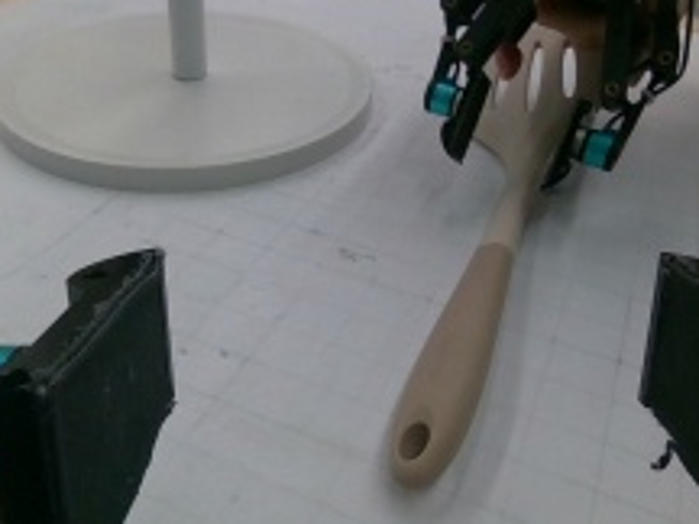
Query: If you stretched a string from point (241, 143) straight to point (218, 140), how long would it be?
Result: 1.2 centimetres
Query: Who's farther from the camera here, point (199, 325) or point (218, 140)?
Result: point (218, 140)
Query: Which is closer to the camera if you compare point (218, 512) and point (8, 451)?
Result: point (8, 451)
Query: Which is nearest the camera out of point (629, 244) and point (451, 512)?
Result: point (451, 512)
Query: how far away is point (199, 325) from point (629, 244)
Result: 19.0 centimetres
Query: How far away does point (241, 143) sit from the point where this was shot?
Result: 33.6 centimetres
